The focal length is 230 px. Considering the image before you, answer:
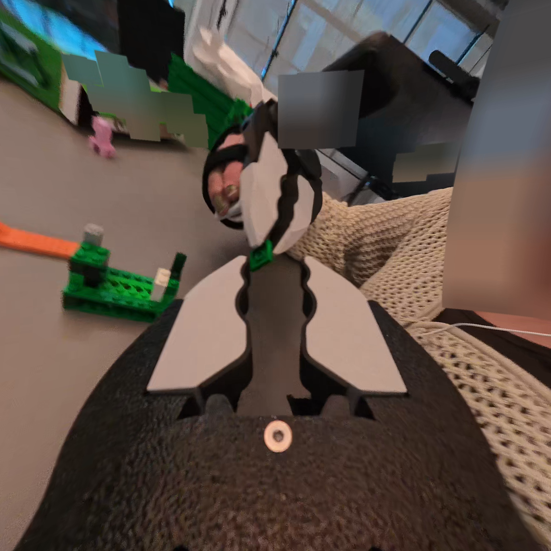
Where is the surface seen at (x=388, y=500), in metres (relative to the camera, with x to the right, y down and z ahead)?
(0.020, 0.040, 0.041)

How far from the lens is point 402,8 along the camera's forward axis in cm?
288.1

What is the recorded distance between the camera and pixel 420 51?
2999 millimetres

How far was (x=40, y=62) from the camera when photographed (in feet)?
1.011

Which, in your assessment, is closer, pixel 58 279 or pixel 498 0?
pixel 58 279

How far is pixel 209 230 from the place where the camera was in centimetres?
32.2

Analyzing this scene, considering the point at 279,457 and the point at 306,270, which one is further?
the point at 306,270

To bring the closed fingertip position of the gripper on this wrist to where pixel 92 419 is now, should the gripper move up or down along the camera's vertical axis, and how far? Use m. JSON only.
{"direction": "down", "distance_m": 0.044}

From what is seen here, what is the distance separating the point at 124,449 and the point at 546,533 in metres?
0.210

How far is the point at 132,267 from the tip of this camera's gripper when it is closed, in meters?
0.144

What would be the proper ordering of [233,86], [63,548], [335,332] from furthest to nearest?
1. [233,86]
2. [335,332]
3. [63,548]

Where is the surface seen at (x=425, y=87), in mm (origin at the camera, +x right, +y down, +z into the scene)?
(1419, -1774, 2187)

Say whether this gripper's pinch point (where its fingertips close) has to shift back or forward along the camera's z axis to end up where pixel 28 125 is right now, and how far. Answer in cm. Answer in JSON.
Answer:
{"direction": "forward", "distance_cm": 13.6}

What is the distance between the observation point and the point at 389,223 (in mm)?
355

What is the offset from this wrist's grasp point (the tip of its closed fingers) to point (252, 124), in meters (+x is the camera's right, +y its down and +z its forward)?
(-0.017, -0.095, 0.016)

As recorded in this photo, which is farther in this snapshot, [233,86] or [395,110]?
[395,110]

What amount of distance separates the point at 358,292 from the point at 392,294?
0.212 metres

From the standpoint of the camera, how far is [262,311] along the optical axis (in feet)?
0.836

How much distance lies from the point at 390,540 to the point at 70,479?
0.198 ft

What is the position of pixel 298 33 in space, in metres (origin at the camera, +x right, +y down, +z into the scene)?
(0.317, -3.364, 3.217)

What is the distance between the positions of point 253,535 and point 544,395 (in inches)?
8.36

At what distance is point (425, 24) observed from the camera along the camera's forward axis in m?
2.866

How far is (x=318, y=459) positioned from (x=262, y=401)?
148 mm

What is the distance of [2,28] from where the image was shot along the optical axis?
0.992 feet

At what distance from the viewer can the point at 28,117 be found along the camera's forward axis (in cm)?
29.3

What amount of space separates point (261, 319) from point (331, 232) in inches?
8.39

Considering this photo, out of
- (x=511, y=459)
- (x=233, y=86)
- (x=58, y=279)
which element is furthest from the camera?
(x=233, y=86)
